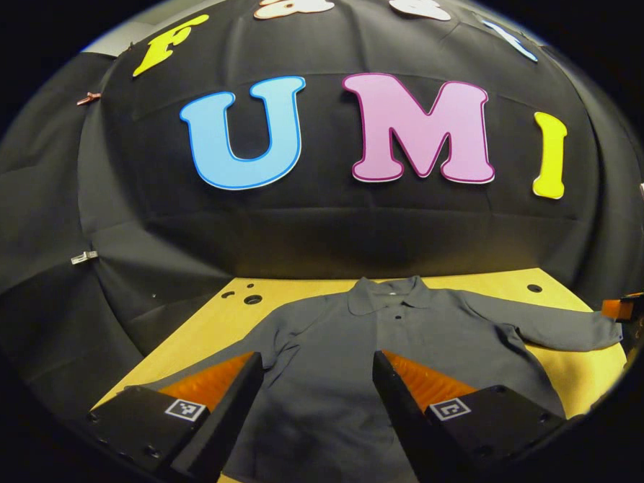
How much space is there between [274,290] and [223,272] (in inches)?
8.31

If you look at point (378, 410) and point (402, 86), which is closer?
point (378, 410)

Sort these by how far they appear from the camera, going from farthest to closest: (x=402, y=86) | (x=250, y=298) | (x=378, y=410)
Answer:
1. (x=250, y=298)
2. (x=402, y=86)
3. (x=378, y=410)

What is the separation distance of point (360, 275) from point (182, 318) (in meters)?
0.651

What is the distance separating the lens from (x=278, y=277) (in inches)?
27.78

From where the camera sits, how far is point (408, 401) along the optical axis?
78mm

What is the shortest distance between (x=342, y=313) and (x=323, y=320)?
4.9 centimetres

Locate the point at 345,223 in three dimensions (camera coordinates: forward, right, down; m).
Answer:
(0.571, 0.057, -0.050)

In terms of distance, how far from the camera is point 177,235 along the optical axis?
638mm

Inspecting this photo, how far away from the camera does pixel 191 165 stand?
1.725ft

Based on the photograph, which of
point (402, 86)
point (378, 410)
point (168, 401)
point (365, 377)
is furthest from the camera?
point (402, 86)

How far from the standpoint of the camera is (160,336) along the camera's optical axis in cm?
61.3

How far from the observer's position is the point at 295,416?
23.8 cm

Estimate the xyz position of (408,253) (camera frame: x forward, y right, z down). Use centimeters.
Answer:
(59.0, 23.3, 3.4)

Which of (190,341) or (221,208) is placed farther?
(221,208)

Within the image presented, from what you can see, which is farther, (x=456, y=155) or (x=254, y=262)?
(x=254, y=262)

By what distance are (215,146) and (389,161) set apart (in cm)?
42.0

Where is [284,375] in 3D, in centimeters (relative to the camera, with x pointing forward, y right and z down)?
(32.3, -6.2, 25.5)

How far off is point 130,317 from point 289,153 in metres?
0.782

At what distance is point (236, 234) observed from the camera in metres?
0.626

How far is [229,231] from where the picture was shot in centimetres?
62.2

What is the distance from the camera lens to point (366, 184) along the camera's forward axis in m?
0.511

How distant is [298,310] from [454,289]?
418mm
